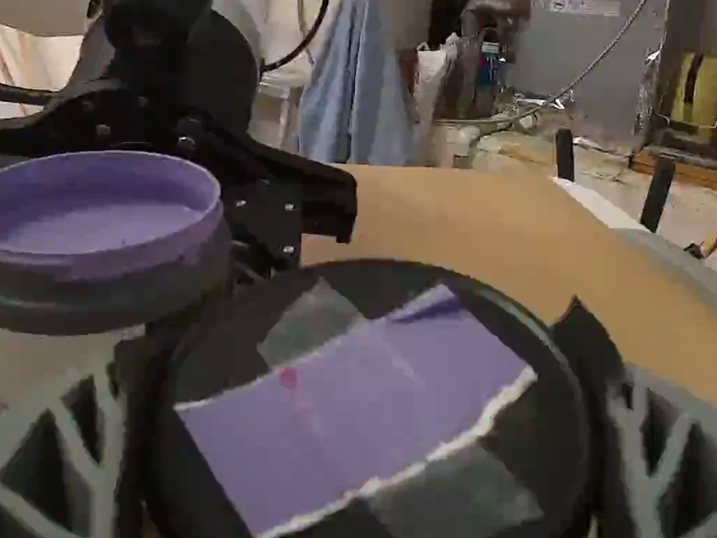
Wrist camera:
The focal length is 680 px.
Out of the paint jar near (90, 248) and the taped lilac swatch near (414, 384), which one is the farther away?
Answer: It's the paint jar.
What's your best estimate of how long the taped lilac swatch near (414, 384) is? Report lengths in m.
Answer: Maybe 0.048 metres.
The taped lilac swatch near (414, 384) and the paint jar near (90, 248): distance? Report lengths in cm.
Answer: Somewhere around 8.6 centimetres.
